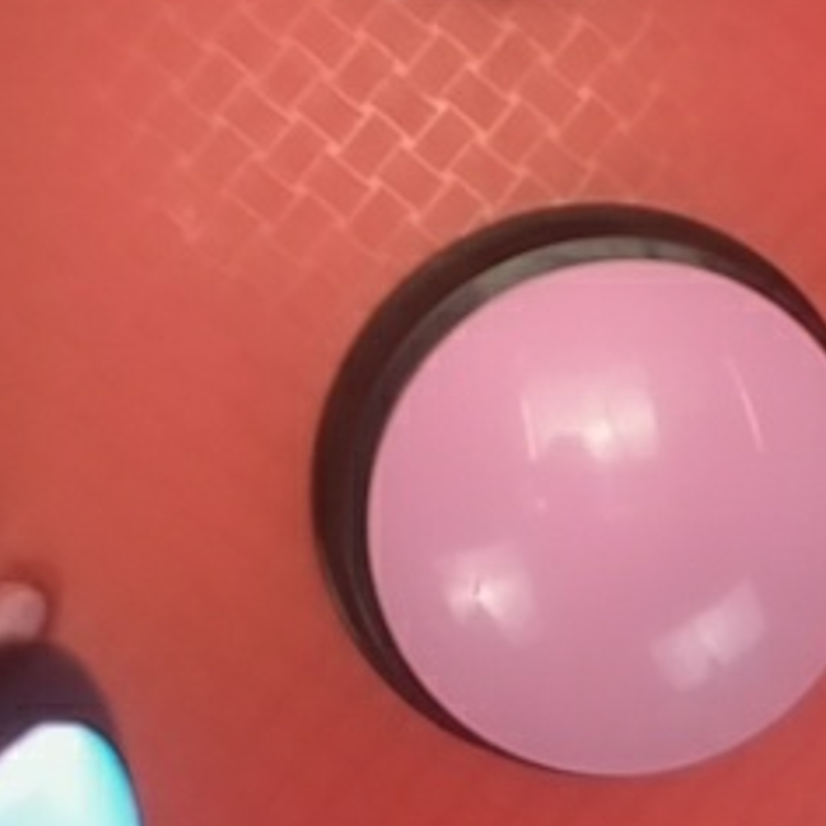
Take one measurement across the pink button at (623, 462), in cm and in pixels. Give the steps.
Physical span ≈ 6.9 cm
Edges: (623, 260), (623, 771)
Apparent span = 771 - 260 = 511 px
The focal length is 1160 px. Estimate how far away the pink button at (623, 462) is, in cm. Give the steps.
Distance from the camera = focal length × physical span / apparent span = 1160 × 6.9 / 511 = 15.7 cm
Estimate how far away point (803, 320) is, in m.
0.16
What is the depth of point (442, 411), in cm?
15.0
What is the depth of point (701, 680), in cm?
15.6
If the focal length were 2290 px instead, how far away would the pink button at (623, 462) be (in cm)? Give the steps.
Distance from the camera = focal length × physical span / apparent span = 2290 × 6.9 / 511 = 30.9 cm
